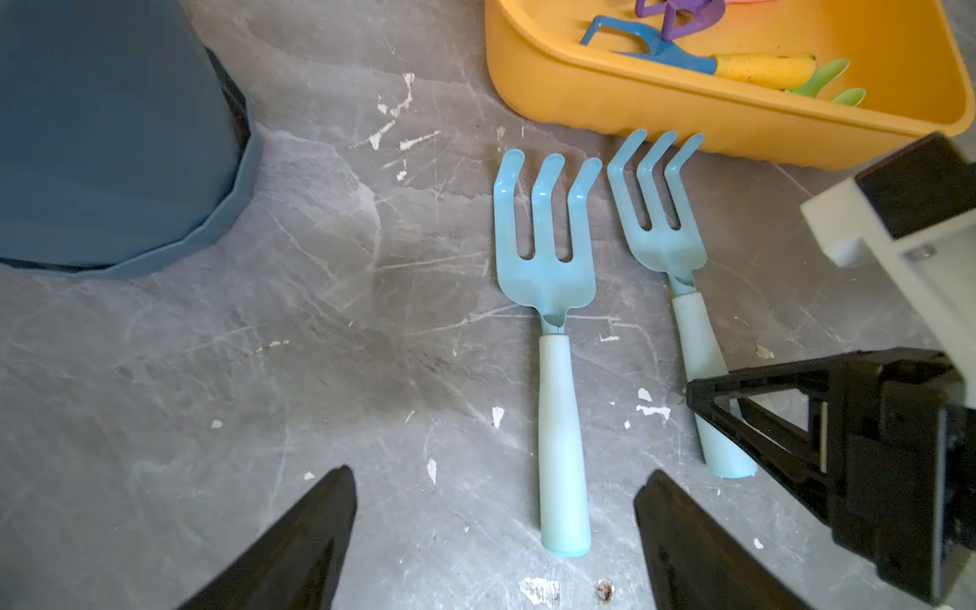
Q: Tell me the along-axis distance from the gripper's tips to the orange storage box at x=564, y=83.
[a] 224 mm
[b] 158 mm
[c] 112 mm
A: [b]
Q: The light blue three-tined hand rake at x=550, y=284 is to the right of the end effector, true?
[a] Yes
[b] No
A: [a]
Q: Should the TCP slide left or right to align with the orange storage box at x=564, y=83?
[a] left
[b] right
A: [b]
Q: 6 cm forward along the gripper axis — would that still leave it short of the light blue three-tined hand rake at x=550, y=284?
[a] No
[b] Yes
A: [b]
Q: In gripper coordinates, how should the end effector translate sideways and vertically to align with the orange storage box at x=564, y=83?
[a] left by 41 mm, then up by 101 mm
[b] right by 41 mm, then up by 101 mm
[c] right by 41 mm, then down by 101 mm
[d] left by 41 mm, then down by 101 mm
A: [b]
